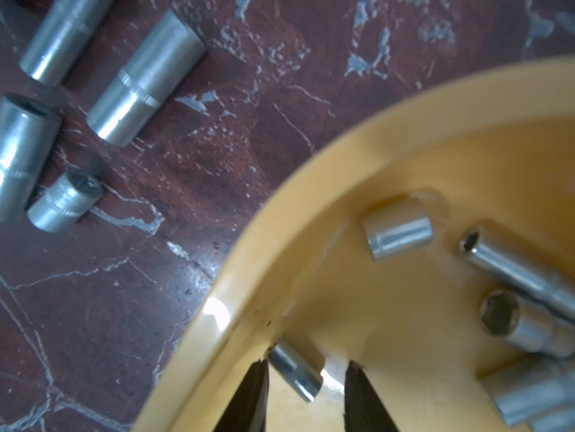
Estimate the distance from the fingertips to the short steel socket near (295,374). The gap is 6 mm.
